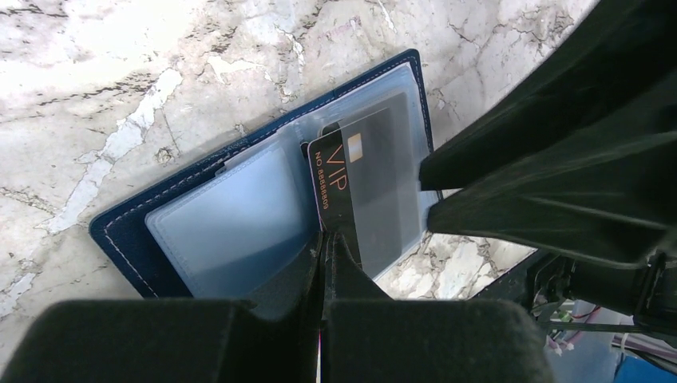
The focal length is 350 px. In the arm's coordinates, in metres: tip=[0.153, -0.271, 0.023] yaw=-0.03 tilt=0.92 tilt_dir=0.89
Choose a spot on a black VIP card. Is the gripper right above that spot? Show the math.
Black VIP card: pixel (375, 192)
Where the gripper would land: (304, 230)
Gap right in the picture ≈ 0.033 m
Gap up in the picture ≈ 0.016 m
Picture right, in the arm's axes = (cos(yaw), sin(yaw)) = (cos(-0.03), sin(-0.03)) = (1.000, -0.030)
Picture up, in the arm's axes = (-sin(yaw), cos(yaw)) = (0.030, 1.000)
Move = gap right × picture right + gap up × picture up = 0.033 × (1.000, -0.030) + 0.016 × (0.030, 1.000) = (0.033, 0.015) m
New position = tip + move = (0.153, -0.271) + (0.033, 0.015) = (0.186, -0.256) m
Length of the move = √(0.033² + 0.015²) = 0.036 m
Lined up (within 0.02 m)? 0.036 ≥ 0.02, so no
